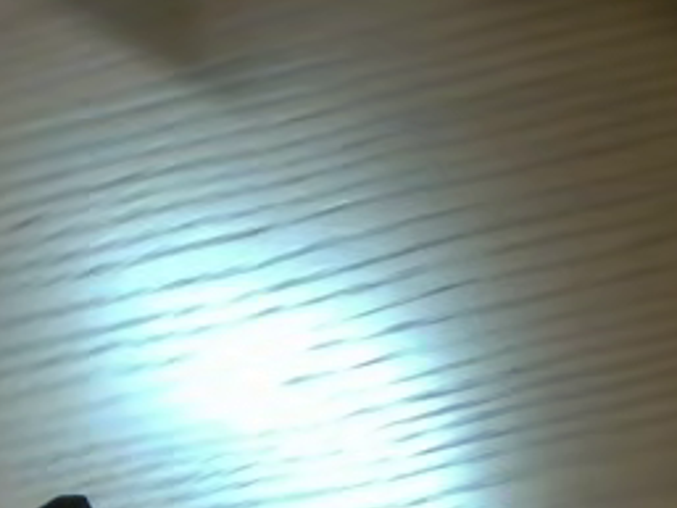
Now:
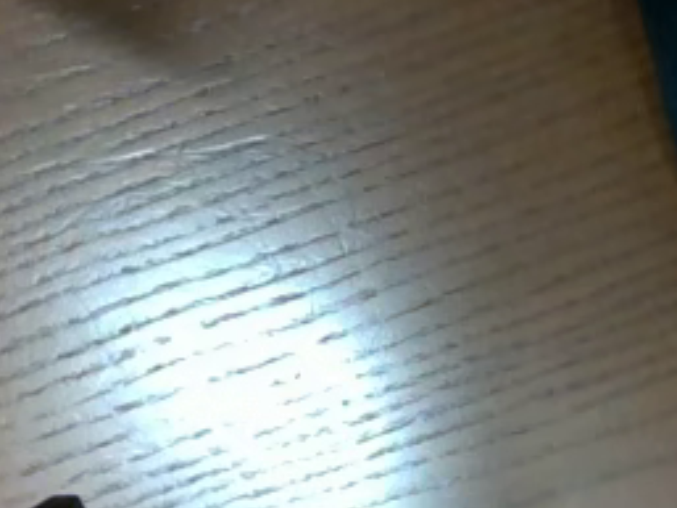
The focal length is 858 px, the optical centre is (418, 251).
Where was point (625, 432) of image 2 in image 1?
out of view
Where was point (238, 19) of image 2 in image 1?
out of view
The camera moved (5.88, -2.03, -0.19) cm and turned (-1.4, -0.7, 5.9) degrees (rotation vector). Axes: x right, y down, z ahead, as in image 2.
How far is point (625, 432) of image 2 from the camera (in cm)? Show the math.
Same point in image 1: out of view, so can't triangulate
Depth ≈ 19.0 cm
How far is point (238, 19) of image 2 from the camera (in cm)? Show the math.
Same point in image 1: out of view, so can't triangulate
Depth ≈ 14.2 cm
